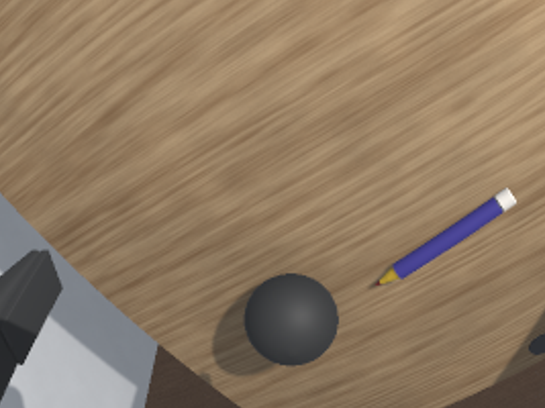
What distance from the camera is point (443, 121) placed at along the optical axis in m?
0.24

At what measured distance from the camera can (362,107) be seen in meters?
0.24

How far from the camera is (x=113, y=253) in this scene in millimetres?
293

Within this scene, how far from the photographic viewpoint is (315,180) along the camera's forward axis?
0.26 meters

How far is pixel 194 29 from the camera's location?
220 millimetres

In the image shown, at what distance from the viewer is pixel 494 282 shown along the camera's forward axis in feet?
1.00

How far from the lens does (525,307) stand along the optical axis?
1.045 ft

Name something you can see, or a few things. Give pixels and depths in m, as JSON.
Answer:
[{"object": "pen", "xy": [450, 237], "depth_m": 0.272}, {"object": "ball", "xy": [290, 319], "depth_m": 0.258}, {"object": "coin", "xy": [543, 343], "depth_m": 0.339}]
